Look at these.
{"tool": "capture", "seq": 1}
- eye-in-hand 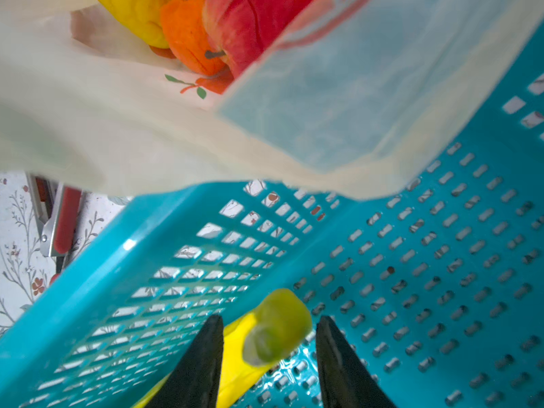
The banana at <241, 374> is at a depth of 12.3 cm.
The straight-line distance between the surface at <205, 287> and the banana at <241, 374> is 5.4 cm.
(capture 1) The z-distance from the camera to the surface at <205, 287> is 10.6 cm.
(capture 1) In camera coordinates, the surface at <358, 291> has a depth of 14.2 cm.
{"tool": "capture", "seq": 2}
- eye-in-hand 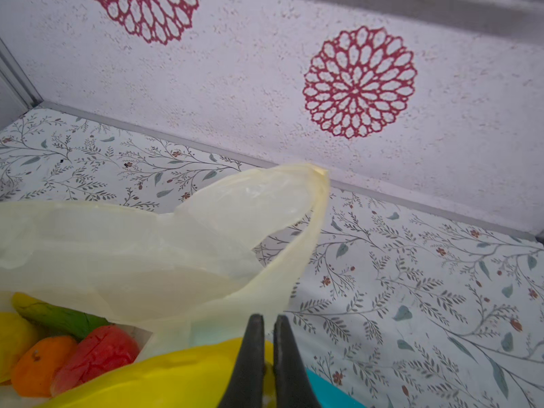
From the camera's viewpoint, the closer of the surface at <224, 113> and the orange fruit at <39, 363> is the orange fruit at <39, 363>.
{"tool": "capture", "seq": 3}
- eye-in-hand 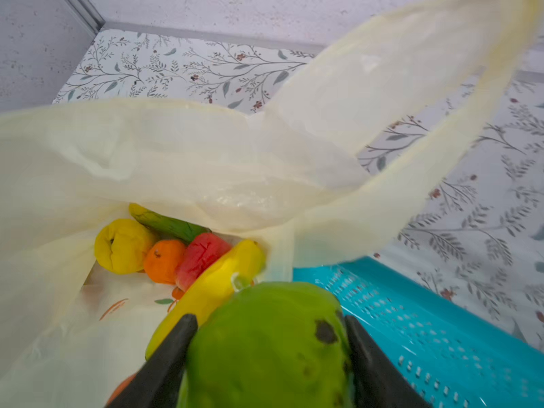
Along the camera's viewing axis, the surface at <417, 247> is 27.9 cm out.
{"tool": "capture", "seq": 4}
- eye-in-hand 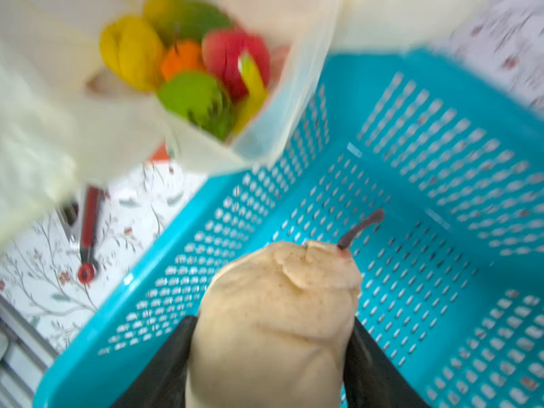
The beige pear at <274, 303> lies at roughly 7.6 cm from the camera.
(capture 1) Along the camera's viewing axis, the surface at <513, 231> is 12.6 cm out.
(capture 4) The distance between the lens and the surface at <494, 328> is 19.4 cm.
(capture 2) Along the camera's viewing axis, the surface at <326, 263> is 37.9 cm out.
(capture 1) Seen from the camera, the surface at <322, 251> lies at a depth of 15.0 cm.
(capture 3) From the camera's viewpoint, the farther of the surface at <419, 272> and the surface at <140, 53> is the surface at <140, 53>.
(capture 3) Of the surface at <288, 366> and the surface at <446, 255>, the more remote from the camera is the surface at <446, 255>.
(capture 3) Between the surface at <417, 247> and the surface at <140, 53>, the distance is 59.5 cm.
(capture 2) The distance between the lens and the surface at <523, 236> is 45.8 cm.
